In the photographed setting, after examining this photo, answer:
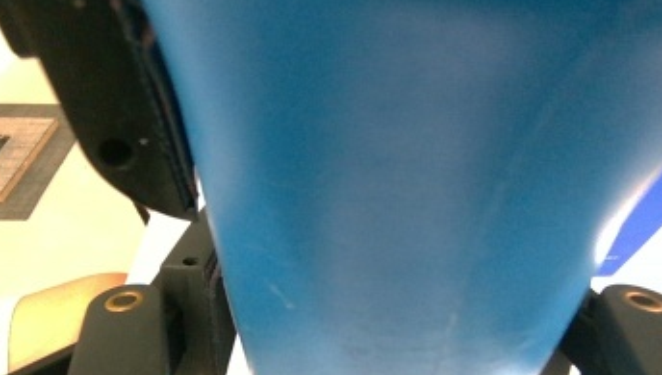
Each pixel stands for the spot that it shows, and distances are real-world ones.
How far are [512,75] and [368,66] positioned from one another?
0.012 meters

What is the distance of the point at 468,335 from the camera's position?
0.198 ft

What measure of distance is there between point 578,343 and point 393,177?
0.184 feet

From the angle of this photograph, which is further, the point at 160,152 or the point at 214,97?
the point at 160,152

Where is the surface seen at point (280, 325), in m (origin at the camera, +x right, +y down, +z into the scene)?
(-0.008, 0.021, 0.062)

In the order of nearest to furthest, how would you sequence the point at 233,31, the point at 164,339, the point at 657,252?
the point at 233,31 → the point at 164,339 → the point at 657,252

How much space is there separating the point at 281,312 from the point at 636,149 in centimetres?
4.7

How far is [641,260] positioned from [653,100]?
43.5 cm

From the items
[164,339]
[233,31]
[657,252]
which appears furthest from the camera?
[657,252]

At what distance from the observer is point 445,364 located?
6.5 cm

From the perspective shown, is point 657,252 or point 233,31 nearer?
point 233,31

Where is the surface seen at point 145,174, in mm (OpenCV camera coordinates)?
(-30, -2, 66)

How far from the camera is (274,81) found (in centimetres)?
3.8

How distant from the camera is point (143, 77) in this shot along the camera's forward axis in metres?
0.054

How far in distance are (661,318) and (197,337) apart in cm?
7.9

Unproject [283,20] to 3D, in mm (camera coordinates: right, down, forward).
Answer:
(-4, -14, 34)

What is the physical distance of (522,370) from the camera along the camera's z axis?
0.231 feet

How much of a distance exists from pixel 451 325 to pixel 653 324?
0.118ft

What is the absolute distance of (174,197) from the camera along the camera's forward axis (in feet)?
0.208

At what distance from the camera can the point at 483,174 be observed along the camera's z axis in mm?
43

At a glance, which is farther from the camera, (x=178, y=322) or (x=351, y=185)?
(x=178, y=322)

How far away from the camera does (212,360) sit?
0.075 metres

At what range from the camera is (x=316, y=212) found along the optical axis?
0.153 feet
